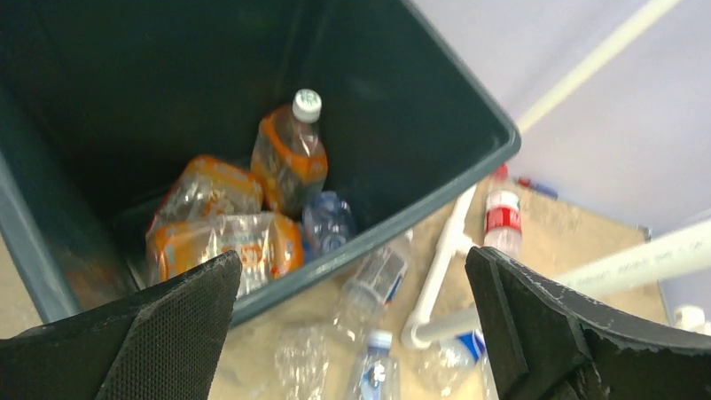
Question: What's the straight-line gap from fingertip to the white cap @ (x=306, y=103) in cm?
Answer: 30.7

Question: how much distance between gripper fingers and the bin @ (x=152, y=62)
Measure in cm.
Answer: 32.0

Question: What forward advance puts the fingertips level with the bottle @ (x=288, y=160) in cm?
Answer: 25.1

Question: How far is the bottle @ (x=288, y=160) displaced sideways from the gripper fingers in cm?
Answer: 10.3 to the left

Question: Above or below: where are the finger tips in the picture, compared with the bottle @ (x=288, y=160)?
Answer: below

